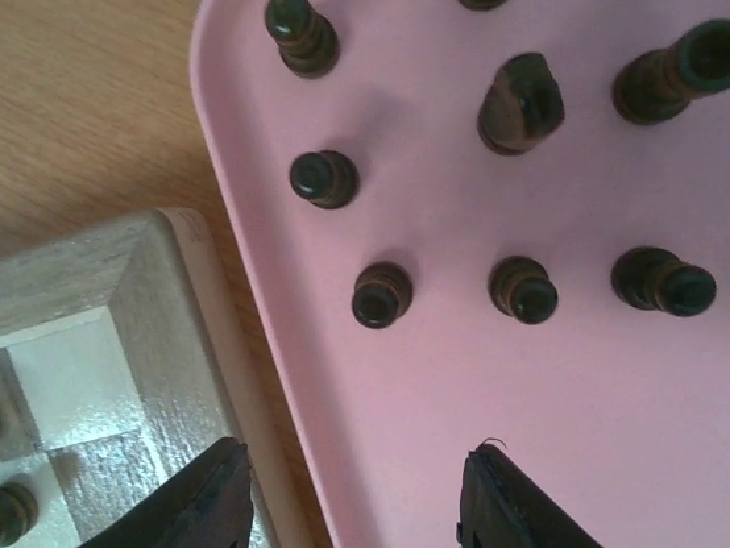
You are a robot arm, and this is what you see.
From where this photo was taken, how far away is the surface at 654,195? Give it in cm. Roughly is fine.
13cm
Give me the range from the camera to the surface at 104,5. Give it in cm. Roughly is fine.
15cm
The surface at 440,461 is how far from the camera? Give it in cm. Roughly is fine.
15cm
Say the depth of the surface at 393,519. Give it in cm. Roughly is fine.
15cm
